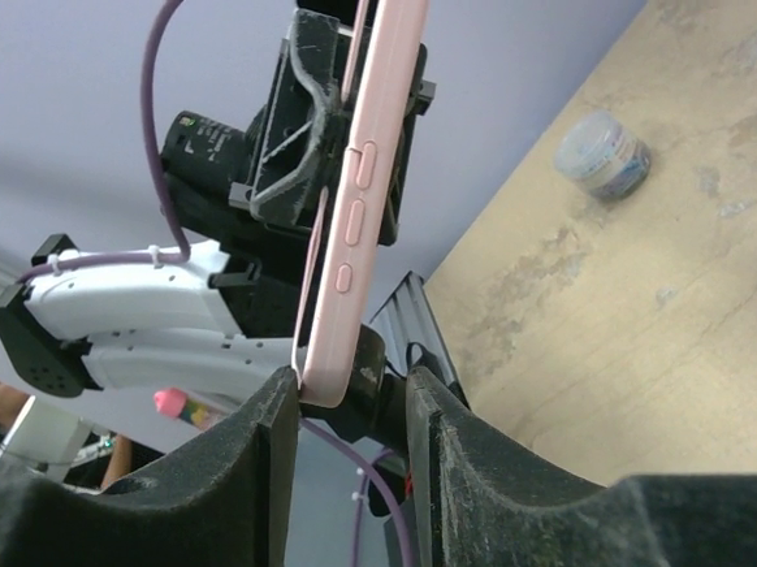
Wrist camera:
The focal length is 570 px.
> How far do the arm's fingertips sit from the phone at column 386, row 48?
The separation between the fingertips and the phone at column 386, row 48 measures 8.2 centimeters.
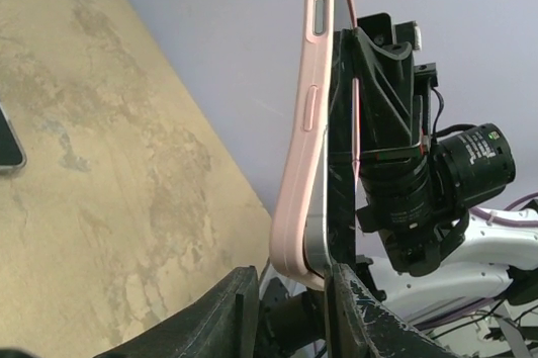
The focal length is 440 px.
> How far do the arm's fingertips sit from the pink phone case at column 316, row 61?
The separation between the fingertips and the pink phone case at column 316, row 61 measures 7.7 centimeters.
